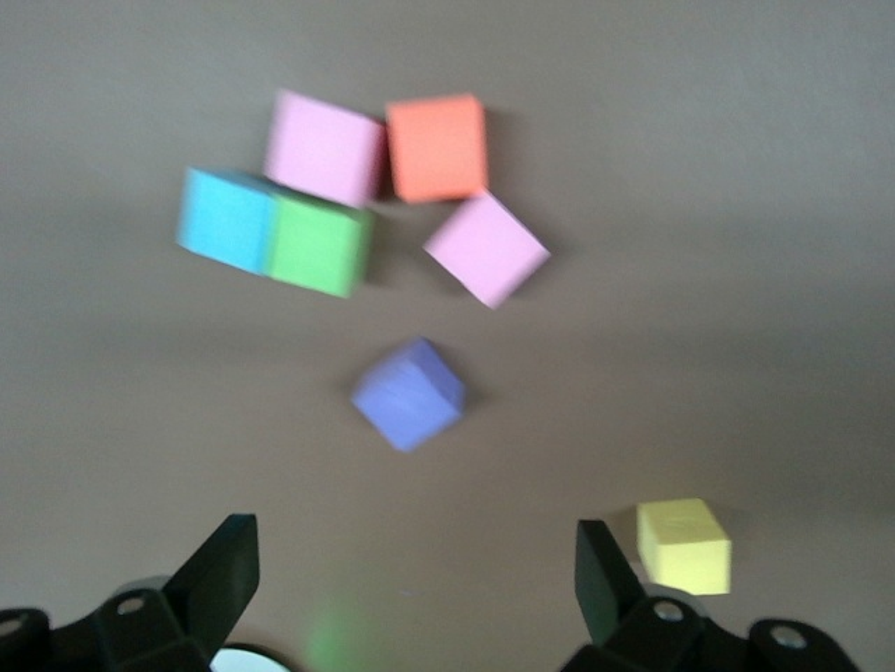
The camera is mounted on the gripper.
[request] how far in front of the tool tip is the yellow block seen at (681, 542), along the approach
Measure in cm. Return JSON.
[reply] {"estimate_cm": 29.0}
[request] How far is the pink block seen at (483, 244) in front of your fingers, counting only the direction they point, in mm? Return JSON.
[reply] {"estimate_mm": 237}
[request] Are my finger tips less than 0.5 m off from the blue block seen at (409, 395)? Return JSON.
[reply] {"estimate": true}
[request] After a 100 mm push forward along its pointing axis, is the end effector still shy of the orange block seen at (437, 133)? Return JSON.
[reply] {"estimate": true}
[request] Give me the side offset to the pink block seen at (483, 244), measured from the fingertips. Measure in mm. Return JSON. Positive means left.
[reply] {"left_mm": -32}
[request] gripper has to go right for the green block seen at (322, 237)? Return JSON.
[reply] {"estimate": false}
